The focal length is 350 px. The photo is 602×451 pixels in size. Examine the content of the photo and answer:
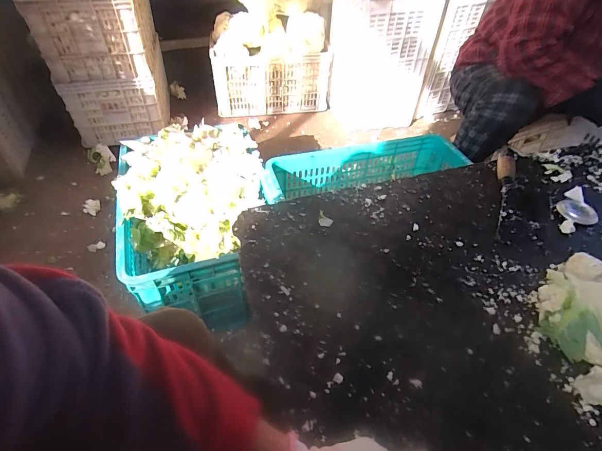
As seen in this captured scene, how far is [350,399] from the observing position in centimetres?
42.9

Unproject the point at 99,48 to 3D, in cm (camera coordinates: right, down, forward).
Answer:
(-70.4, -62.0, 117.0)

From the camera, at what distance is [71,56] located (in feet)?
3.85

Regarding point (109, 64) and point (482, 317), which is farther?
point (109, 64)

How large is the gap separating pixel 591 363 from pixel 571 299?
79mm

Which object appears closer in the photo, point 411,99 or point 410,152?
point 410,152

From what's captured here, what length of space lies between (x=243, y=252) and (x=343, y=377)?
0.26 metres

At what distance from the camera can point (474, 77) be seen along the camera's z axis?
1095 millimetres

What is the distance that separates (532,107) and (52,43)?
1482 millimetres

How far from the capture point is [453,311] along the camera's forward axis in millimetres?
518

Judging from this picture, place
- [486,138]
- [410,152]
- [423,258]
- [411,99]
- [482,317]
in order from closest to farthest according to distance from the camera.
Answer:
[482,317], [423,258], [486,138], [410,152], [411,99]

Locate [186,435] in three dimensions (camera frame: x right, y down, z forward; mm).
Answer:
(-96, 174, 282)

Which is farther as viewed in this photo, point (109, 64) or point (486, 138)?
point (109, 64)

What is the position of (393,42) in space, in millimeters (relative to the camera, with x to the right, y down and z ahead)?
(344, -689, 1324)

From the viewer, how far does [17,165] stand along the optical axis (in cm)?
120.4

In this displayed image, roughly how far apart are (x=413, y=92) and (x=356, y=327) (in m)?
1.33

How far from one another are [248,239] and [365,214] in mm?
224

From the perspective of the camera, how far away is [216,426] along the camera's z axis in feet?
0.96

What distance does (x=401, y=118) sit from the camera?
5.454 feet

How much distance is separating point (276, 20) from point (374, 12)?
63.6 cm

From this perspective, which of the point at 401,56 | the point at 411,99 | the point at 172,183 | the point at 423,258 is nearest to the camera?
the point at 423,258

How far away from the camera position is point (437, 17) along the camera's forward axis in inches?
52.02

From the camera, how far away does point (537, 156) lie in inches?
31.94
